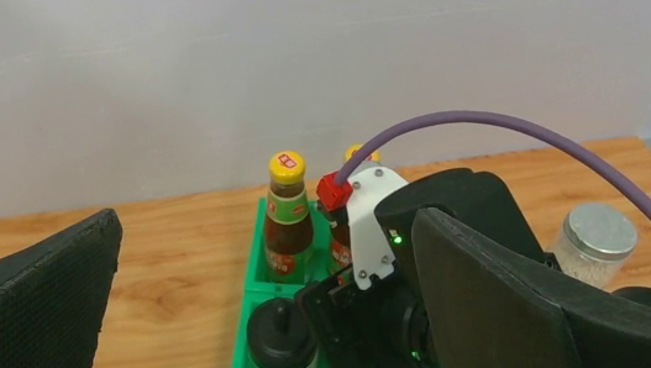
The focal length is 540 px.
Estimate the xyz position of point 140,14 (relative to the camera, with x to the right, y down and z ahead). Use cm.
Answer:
(-18.3, -16.7, 49.8)

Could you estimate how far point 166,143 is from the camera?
2.063 ft

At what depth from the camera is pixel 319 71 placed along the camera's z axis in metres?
0.600

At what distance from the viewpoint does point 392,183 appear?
36.7 cm

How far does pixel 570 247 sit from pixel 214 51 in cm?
39.3

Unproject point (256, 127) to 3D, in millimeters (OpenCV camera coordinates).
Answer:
(-85, -68, 641)

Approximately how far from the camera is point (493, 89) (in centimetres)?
68.1

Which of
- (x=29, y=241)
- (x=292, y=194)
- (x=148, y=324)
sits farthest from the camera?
(x=29, y=241)

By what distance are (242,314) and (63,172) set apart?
0.988 feet

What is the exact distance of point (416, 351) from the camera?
0.328 meters

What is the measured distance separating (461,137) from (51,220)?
55.1cm

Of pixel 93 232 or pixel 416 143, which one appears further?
pixel 416 143

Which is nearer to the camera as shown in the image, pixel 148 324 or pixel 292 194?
pixel 292 194

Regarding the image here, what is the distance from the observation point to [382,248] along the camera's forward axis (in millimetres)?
366

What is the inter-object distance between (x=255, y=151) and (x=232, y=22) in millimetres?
186

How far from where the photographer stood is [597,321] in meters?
0.078

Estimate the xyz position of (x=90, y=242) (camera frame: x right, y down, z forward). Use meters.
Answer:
(-0.053, 0.013, 0.117)

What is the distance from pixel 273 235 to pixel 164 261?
0.577 feet

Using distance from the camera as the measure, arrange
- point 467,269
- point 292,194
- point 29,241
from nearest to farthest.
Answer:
1. point 467,269
2. point 292,194
3. point 29,241

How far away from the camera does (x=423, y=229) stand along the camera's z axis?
147 mm

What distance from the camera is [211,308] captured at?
0.596 meters

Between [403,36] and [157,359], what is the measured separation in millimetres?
436

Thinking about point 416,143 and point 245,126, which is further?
point 416,143
